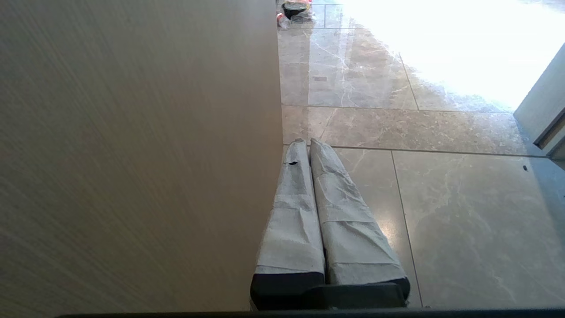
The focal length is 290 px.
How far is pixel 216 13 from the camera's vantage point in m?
0.316

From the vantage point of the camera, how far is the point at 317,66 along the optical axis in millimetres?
1500

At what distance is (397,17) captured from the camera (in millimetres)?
1883

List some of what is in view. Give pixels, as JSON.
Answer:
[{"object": "brown panel", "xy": [132, 155]}]

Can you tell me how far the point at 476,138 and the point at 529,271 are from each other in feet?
1.695

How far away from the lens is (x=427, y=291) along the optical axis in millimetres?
730

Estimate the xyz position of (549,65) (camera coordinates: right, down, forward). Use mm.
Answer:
(934, -347, 1010)

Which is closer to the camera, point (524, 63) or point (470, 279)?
point (470, 279)

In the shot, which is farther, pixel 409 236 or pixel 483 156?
pixel 483 156

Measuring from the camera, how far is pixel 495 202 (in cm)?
90.2

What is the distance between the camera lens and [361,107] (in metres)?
1.252

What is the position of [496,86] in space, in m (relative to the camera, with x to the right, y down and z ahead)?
(0.986, -0.360, 1.324)

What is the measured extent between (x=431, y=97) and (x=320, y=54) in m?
0.625

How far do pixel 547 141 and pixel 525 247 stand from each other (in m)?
0.460

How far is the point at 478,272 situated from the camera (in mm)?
759

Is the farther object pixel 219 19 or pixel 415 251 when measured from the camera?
pixel 415 251

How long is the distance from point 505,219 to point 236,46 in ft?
3.028

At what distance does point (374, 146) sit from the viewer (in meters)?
1.088
